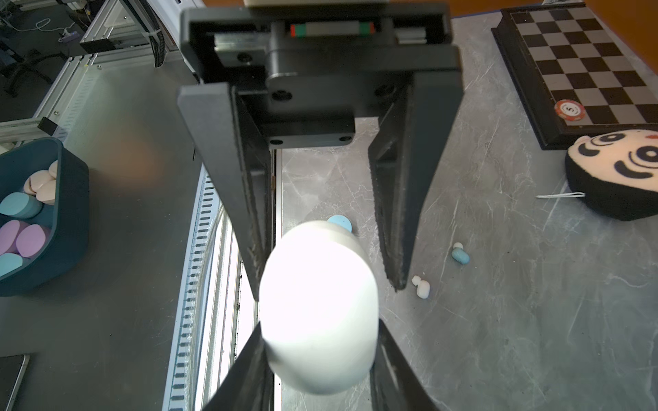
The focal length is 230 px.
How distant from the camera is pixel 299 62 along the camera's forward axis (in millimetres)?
80

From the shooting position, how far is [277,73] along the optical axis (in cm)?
7.9

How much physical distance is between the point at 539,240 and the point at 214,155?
0.426m

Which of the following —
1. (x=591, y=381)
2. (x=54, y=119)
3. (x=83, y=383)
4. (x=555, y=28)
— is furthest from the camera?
(x=54, y=119)

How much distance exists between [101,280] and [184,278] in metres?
0.139

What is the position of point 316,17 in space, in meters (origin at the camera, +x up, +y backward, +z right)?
(0.060, -0.082, -0.002)

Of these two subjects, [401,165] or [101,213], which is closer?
[401,165]

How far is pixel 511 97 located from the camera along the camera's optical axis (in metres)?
0.434

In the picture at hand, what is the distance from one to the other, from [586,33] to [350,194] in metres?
0.532

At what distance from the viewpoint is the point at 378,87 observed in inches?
3.51

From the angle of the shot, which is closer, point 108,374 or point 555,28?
point 108,374

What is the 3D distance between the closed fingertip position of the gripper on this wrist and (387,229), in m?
0.051

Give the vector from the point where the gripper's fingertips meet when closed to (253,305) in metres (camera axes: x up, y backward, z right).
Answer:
(-0.092, -0.232, -0.095)

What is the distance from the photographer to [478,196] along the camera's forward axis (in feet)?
1.175

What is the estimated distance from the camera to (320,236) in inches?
2.93

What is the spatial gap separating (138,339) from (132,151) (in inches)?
13.36

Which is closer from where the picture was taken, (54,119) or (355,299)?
(355,299)

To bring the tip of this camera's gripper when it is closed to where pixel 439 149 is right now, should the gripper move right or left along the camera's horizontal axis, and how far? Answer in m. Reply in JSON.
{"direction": "right", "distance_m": 0.045}

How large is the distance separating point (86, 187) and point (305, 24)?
21.94 inches

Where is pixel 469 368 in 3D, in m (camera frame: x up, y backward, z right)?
(-0.188, -0.271, 0.174)

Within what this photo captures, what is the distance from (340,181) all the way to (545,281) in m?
0.306

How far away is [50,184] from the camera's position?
1.378 feet

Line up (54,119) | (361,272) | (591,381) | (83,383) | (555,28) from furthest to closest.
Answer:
1. (54,119)
2. (555,28)
3. (83,383)
4. (591,381)
5. (361,272)

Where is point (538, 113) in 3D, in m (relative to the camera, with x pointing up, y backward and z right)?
(0.136, -0.391, 0.369)

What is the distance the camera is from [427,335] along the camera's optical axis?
0.950ft

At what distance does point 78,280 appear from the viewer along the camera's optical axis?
365 mm

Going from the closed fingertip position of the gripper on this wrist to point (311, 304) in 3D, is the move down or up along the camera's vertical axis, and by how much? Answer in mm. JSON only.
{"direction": "up", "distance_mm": 19}
